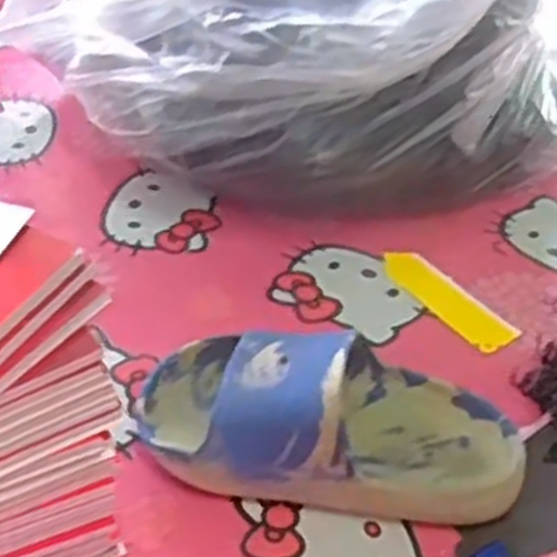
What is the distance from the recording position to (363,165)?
54.0 centimetres

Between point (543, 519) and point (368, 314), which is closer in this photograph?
point (543, 519)

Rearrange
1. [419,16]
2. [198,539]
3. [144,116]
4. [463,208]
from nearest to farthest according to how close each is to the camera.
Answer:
[198,539] < [419,16] < [144,116] < [463,208]

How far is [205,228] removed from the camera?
1.918 feet

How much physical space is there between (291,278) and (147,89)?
0.138m

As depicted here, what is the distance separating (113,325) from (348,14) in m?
0.212

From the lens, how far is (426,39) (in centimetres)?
50.8

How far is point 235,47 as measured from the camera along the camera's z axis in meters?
0.526

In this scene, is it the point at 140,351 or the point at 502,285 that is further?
the point at 502,285

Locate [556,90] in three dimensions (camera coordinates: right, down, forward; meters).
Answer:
(0.205, -0.139, 0.700)

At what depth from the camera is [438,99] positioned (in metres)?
0.565

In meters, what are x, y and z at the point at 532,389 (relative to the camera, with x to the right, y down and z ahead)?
(0.131, 0.057, 0.499)

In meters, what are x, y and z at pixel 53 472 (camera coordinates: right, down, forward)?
(-0.091, 0.078, 0.383)

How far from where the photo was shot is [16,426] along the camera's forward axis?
36.4cm

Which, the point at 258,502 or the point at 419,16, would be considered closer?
the point at 258,502

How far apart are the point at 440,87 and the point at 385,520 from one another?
0.261 m

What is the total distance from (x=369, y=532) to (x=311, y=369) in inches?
3.07

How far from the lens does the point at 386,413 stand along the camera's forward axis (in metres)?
0.472

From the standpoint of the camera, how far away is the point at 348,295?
21.75 inches

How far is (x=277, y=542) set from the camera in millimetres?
428

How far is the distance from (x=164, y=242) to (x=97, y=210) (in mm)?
51

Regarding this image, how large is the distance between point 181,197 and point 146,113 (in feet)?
0.226

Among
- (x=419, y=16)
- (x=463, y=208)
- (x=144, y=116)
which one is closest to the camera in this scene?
(x=419, y=16)
